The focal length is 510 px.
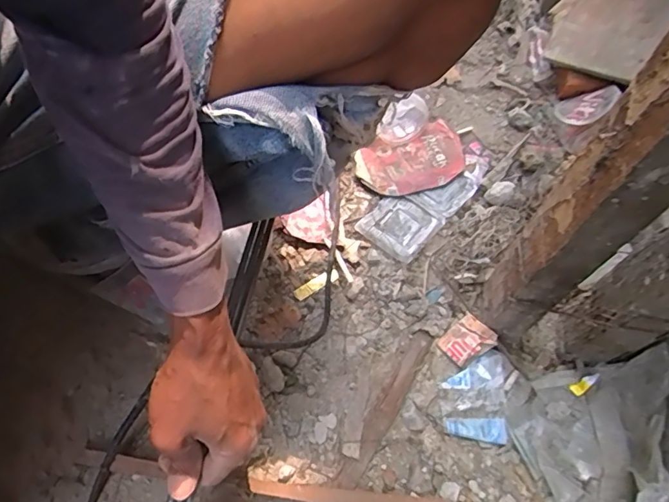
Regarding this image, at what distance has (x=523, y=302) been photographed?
50.6cm

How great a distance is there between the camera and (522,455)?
21.40 inches

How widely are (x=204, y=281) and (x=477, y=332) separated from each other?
0.347 meters

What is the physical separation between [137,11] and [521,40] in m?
0.657

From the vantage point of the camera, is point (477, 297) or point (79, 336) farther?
point (477, 297)

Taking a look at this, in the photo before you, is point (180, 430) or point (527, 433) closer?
point (180, 430)

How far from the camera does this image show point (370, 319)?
0.595 m

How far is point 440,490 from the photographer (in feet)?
1.722

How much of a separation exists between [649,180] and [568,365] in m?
0.317

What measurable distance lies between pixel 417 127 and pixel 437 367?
1.020ft

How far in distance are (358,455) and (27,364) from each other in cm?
34.6

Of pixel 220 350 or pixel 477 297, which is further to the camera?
pixel 477 297

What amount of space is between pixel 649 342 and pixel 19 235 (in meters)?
0.607

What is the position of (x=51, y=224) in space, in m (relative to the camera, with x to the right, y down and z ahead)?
(-0.261, -0.025, 0.451)

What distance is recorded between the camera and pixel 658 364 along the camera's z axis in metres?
0.515

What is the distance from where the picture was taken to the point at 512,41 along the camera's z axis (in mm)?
780

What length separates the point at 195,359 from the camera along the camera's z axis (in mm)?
358

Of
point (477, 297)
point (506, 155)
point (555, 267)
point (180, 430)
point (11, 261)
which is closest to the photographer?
point (180, 430)

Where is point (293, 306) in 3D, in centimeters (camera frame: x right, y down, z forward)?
(-4.8, 6.5, 59.1)

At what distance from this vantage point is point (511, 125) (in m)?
0.726

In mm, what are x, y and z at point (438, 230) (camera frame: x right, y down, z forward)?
(127, -26, 647)

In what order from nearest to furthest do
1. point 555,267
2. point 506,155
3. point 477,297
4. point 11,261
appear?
point 555,267 → point 11,261 → point 477,297 → point 506,155

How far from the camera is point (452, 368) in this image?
0.580 metres
